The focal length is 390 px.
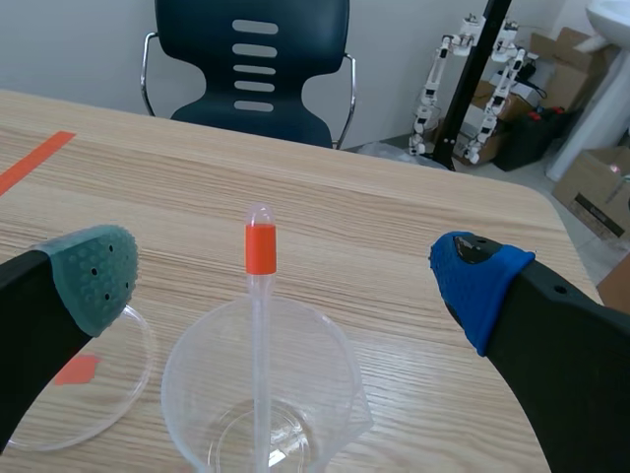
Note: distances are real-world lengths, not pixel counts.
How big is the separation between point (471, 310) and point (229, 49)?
1.011 metres

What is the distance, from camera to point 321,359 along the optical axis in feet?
0.571

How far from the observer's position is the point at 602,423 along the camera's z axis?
6.7 cm

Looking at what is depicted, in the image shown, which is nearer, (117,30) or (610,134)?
(117,30)

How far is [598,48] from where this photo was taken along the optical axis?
164.7cm

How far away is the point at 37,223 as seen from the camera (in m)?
0.311

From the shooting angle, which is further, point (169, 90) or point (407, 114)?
point (407, 114)

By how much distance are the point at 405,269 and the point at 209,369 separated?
7.81 inches

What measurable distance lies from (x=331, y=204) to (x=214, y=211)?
11.0 cm

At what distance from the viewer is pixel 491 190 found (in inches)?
16.80

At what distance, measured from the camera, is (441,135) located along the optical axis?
1637 mm

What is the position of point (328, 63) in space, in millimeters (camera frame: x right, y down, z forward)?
(19, -421, 947)

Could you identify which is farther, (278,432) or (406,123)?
(406,123)

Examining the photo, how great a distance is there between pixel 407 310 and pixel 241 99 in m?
0.929

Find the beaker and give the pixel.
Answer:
[330, 379]

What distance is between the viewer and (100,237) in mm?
90

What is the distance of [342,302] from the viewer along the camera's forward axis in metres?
0.294

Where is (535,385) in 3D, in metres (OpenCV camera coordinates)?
(0.046, 0.032, 0.081)
